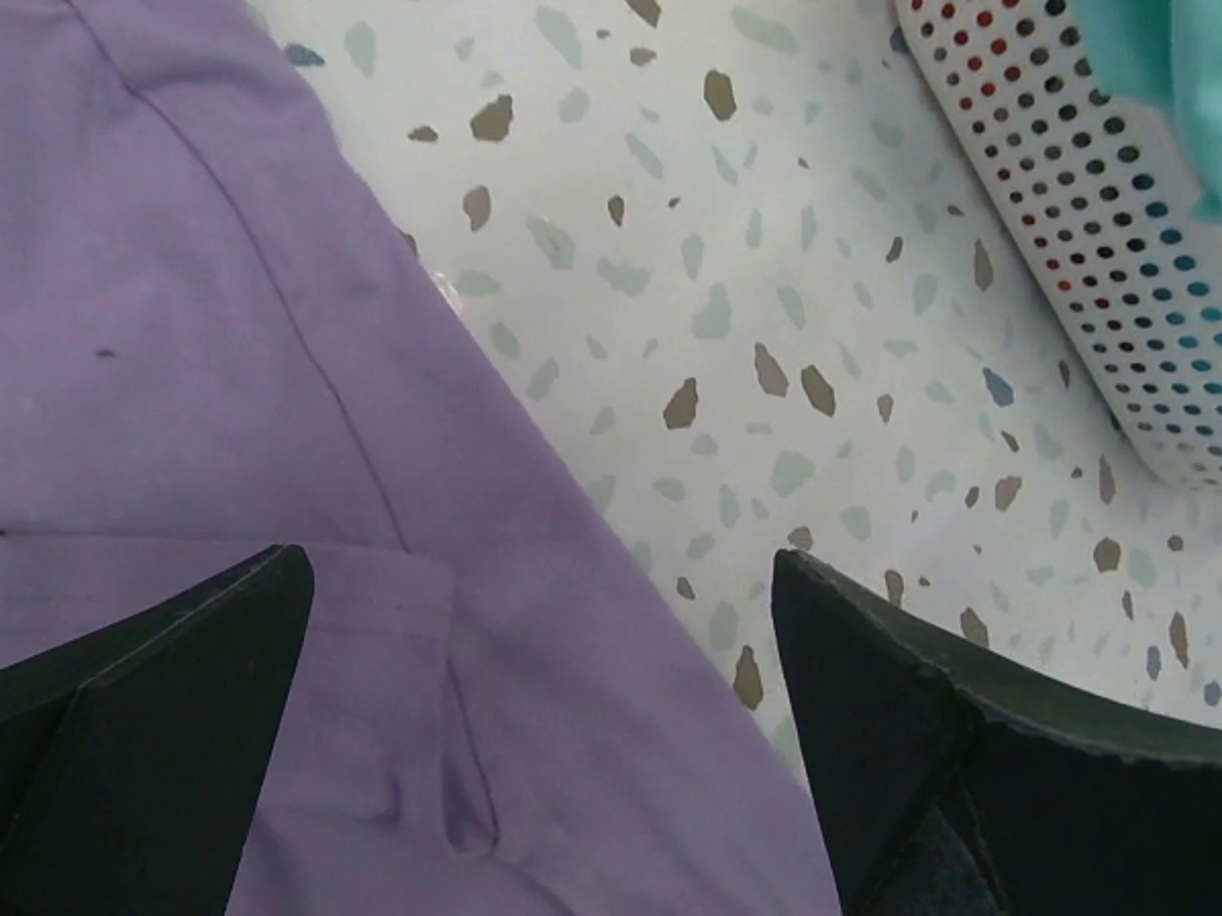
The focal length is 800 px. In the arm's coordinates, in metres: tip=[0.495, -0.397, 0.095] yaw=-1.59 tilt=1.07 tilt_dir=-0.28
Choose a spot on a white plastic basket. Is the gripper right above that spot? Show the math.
White plastic basket: at (1092, 186)
Where the gripper would land: (432, 565)
Offset right in the image ≈ 0.238 m
Offset up in the image ≈ 0.142 m
Image right, in the arm's axes = (cos(yaw), sin(yaw)) = (cos(-1.59), sin(-1.59)) = (-0.019, -1.000)
Image up, in the arm's axes = (-sin(yaw), cos(yaw)) = (1.000, -0.019)
Move = offset right × image right + offset up × image up = 0.238 × (-0.019, -1.000) + 0.142 × (1.000, -0.019) = (0.137, -0.241) m
Target = tip + move = (0.495, -0.397) + (0.137, -0.241) = (0.632, -0.638) m
Length of the move = √(0.137² + (-0.241)²) = 0.277 m
Lined up (within 0.02 m)? 0.277 ≥ 0.02, so no
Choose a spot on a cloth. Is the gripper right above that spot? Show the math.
Cloth: at (194, 360)
Where the gripper would land: (432, 565)
Offset right in the image ≈ -0.062 m
Offset up in the image ≈ 0.050 m
Image right, in the arm's axes = (cos(yaw), sin(yaw)) = (cos(-1.59), sin(-1.59)) = (-0.019, -1.000)
Image up, in the arm's axes = (-sin(yaw), cos(yaw)) = (1.000, -0.019)
Move = offset right × image right + offset up × image up = -0.062 × (-0.019, -1.000) + 0.050 × (1.000, -0.019) = (0.051, 0.061) m
Target = tip + move = (0.495, -0.397) + (0.051, 0.061) = (0.546, -0.336) m
Length of the move = √(0.051² + 0.061²) = 0.080 m
Lined up (within 0.02 m)? 0.080 ≥ 0.02, so no
